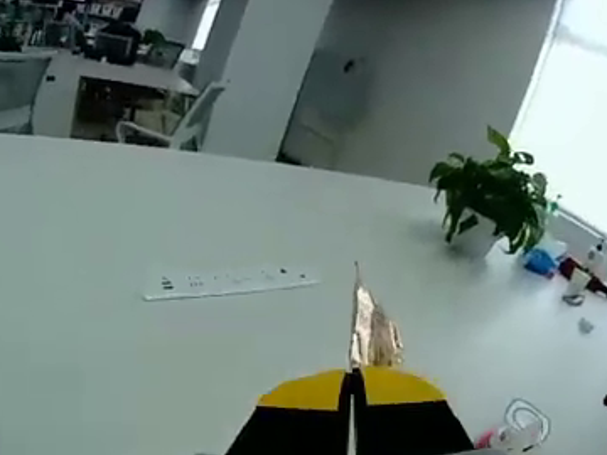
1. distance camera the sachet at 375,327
around 14.4 cm
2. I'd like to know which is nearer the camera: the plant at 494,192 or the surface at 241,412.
the surface at 241,412
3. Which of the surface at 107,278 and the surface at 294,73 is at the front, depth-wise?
the surface at 107,278
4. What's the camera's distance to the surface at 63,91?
around 162.0 cm
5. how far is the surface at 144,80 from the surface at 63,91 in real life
around 59.5 cm
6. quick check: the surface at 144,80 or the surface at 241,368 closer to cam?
the surface at 241,368
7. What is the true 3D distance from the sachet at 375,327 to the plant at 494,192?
around 84.7 cm
